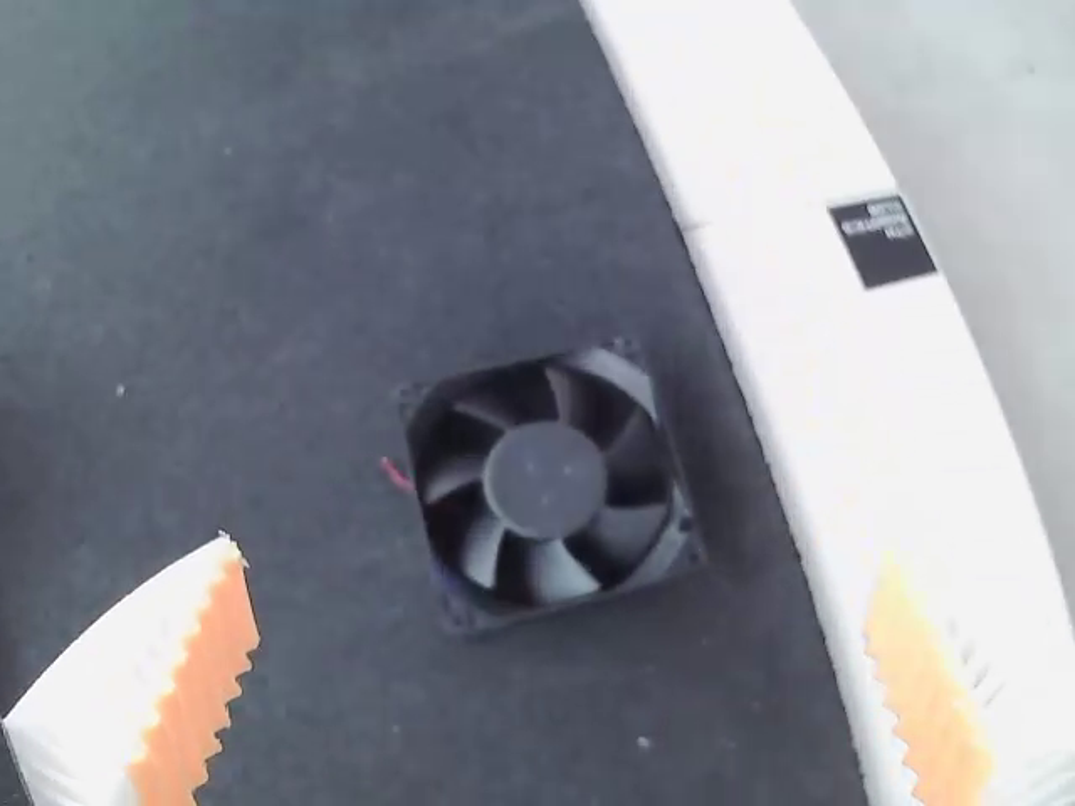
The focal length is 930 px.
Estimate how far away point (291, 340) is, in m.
0.364
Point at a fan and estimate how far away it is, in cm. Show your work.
Location: (550, 496)
Edges: (423, 514), (667, 449)
Size in pixels = sqrt((667 - 423)^2 + (514 - 449)^2) = 253 px
Physical size: about 8.9 cm
Distance from the camera = focal length * physical size / size in pixels = 930 * 8.9 / 253 = 32.7 cm
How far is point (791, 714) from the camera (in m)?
0.330
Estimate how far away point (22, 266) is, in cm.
36.6
